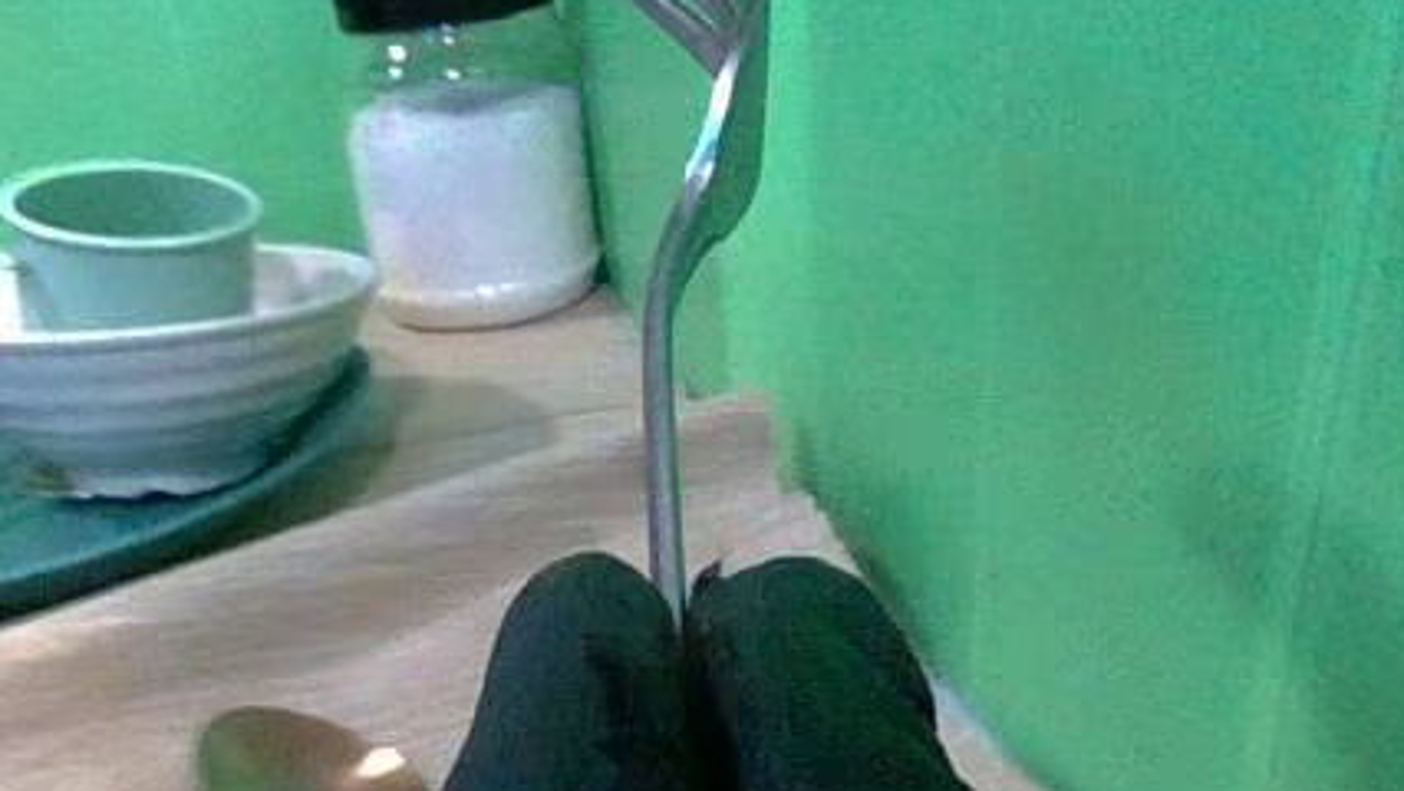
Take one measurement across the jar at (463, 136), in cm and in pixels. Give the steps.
Real size ~ 9.8 cm
Opposite edges: (347, 150), (580, 123)
Size in the image = sqrt((580 - 347)**2 + (150 - 123)**2) = 235 px
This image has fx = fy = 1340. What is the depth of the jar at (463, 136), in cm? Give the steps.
Distance = focal length * real size / size in the image = 1340 * 9.8 / 235 = 55.9 cm
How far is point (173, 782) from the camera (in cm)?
29.1
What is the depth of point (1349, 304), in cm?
14.9
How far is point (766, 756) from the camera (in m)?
0.072
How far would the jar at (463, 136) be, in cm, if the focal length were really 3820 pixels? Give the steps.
Distance = focal length * real size / size in the image = 3820 * 9.8 / 235 = 159.3 cm
